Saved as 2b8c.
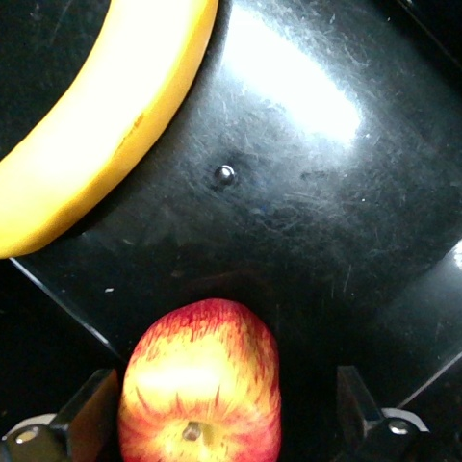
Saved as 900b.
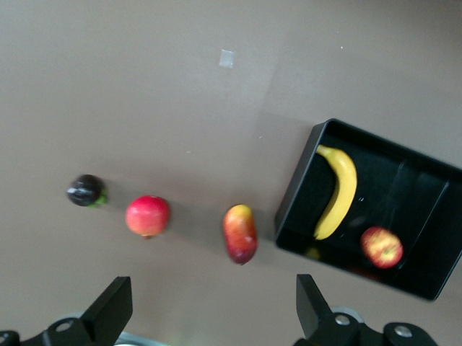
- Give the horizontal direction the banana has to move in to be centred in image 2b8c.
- Right
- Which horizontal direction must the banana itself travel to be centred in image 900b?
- Left
